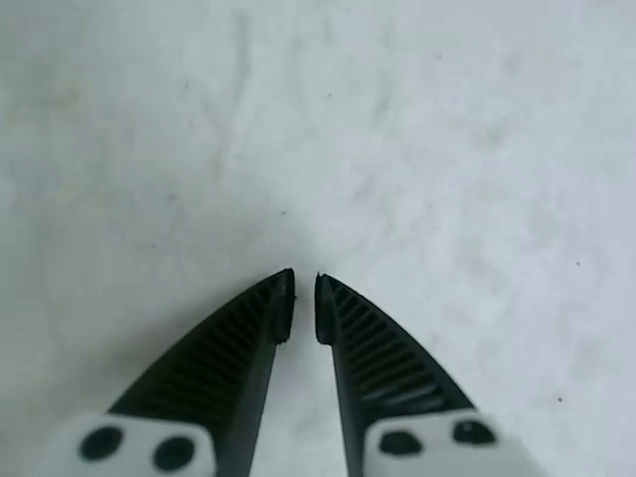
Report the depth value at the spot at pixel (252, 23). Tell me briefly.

Its depth is about 0.134 m.

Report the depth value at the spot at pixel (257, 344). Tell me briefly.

Its depth is about 0.105 m.

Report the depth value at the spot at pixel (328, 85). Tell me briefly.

Its depth is about 0.138 m.

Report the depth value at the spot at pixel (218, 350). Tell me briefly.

Its depth is about 0.100 m.

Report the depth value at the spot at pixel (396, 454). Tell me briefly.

Its depth is about 0.074 m.

